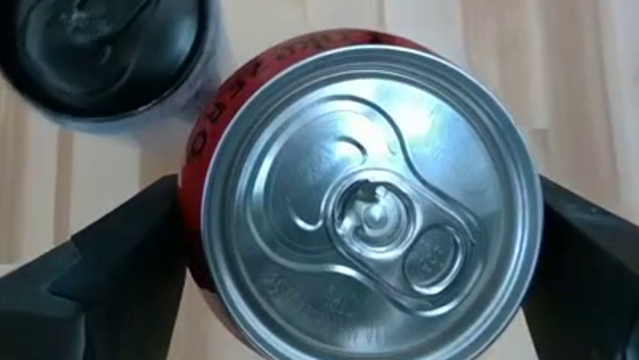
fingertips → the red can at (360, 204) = 0.03 m.
